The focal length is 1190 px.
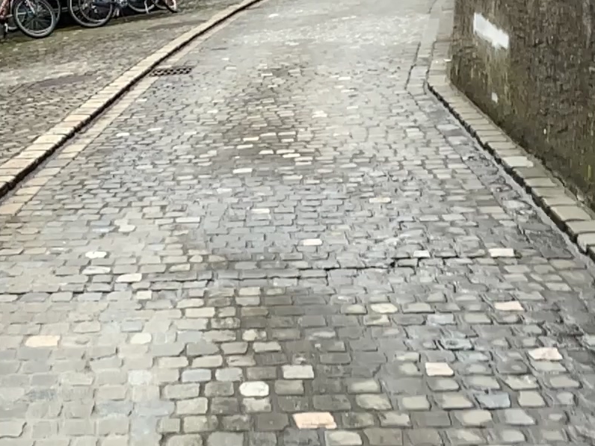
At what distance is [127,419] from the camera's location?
3.30 m

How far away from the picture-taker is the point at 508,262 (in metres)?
4.51

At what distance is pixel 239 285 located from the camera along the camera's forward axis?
4324 mm

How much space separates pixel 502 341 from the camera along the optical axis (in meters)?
3.77

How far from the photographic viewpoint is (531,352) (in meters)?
3.67

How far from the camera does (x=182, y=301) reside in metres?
4.17

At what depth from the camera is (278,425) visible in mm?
3265
